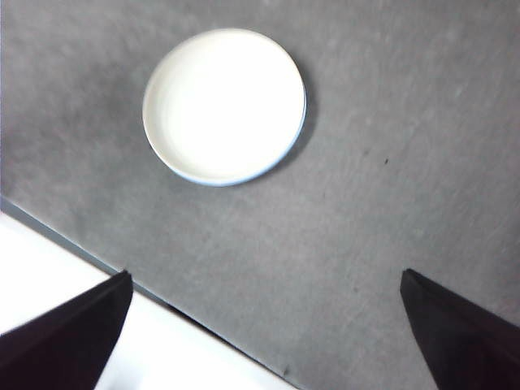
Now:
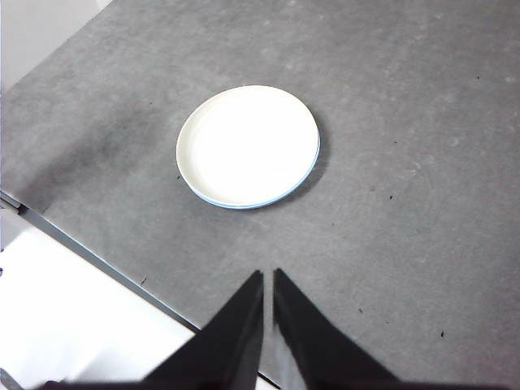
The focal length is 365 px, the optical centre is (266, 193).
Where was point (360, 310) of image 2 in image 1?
[355, 290]
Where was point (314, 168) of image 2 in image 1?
[301, 131]
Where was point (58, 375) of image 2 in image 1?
hidden
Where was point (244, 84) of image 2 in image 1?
[214, 26]
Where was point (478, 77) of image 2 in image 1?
[485, 5]
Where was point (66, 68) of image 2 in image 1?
[7, 16]
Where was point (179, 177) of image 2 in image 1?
[150, 148]
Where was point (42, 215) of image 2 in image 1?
[7, 198]
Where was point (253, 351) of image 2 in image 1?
on the gripper
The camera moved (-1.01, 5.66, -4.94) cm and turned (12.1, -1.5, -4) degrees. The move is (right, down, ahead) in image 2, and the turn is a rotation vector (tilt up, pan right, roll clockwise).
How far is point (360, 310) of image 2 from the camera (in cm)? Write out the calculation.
Same point in image 1: (355, 290)
Lens distortion: small
Without the rotation = (355, 290) rotated by (-12.1, 1.5, 4) degrees = (363, 387)
Parallax in y = 387 − 310 = 77 px
Pixels from centre = 387 − 193 = 194 px
Depth = (focal length × move down − pixels from centre × move ahead) ÷ parallax = (365 × 5.66 − 194 × (-4.94)) ÷ 77 = (2065.9 − (-958.36)) ÷ 77 = 3024.26 ÷ 77 = 39.3 cm
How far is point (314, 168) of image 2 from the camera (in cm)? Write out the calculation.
Same point in image 1: (301, 131)
Lens distortion: small
Without the rotation = (301, 131) rotated by (-12.1, 1.5, 4) degrees = (312, 211)
Parallax in y = 211 − 168 = 43 px
Pixels from centre = 211 − 193 = 18 px
Depth = (focal length × move down − pixels from centre × move ahead) ÷ parallax = (365 × 5.66 − 18 × (-4.94)) ÷ 43 = (2065.9 − (-88.92)) ÷ 43 = 2154.82 ÷ 43 = 50.1 cm
